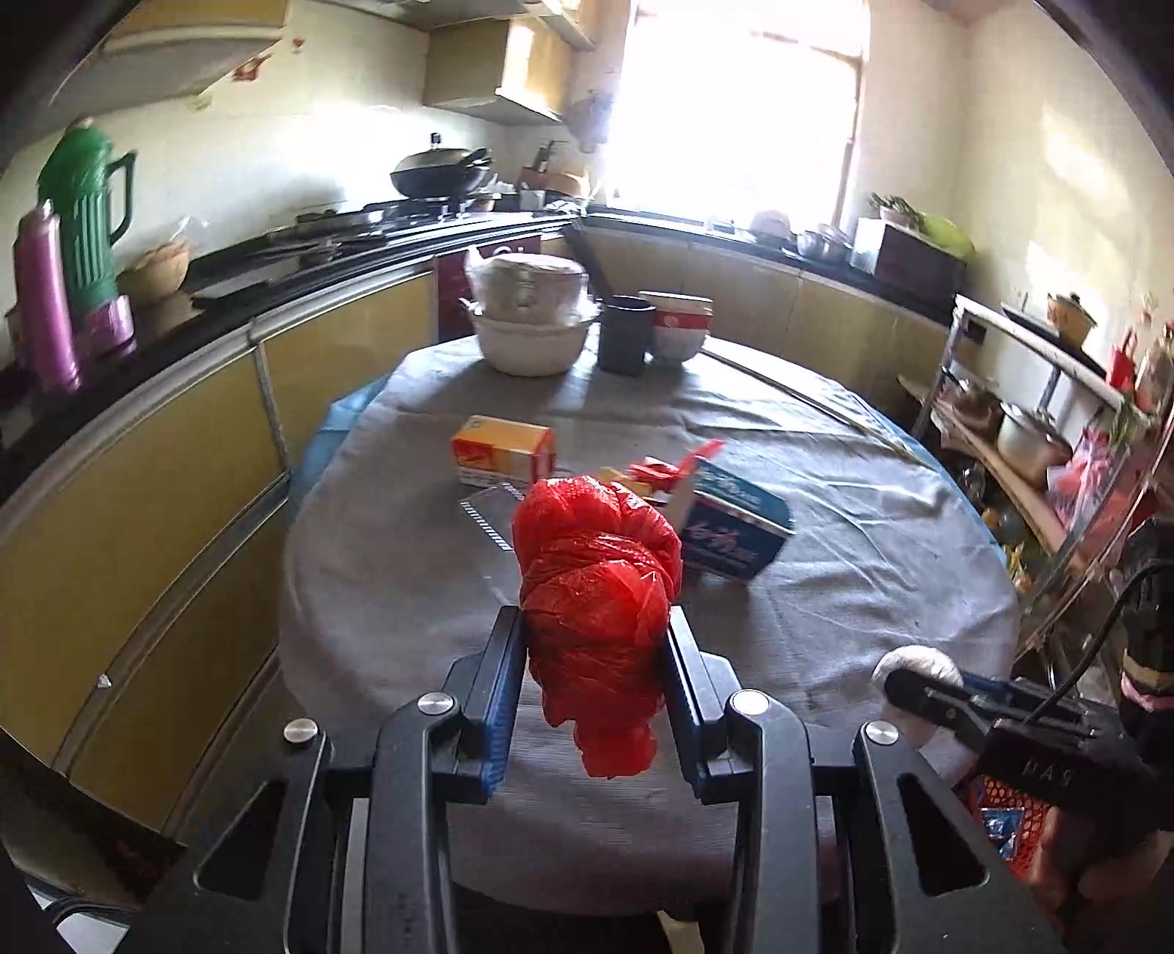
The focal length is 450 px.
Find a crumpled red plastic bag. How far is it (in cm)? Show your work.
Location: (599, 588)
Edge pixels: (529, 634), (668, 619)
Span in the image = sqrt((668 - 529)^2 + (634 - 619)^2) = 140 px
Physical span: about 3.5 cm
Depth = focal length * physical span / span in the image = 450 * 3.5 / 140 = 11.2 cm
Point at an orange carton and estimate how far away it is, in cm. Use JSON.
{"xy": [503, 448], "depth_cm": 36.8}
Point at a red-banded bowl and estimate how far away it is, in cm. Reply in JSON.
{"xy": [679, 323], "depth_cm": 61.4}
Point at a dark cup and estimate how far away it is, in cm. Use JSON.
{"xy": [624, 335], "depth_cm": 60.5}
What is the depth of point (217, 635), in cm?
42.7
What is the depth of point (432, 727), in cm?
7.1
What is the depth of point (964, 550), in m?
0.390
